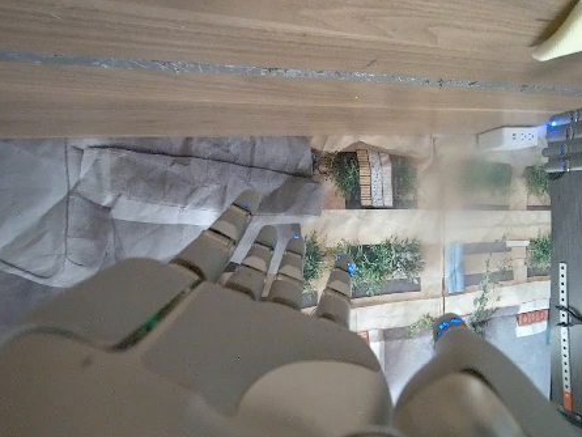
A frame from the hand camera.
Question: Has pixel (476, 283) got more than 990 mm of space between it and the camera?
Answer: No

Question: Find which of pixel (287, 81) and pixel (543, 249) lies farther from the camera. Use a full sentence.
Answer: Seen from the camera, of pixel (287, 81) and pixel (543, 249) the further one is pixel (543, 249).

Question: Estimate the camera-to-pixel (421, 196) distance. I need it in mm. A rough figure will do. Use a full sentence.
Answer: The depth of pixel (421, 196) is 709 mm.

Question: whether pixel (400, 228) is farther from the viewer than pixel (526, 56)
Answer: Yes

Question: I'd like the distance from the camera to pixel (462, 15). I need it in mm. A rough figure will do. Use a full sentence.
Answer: The distance from the camera to pixel (462, 15) is 262 mm.

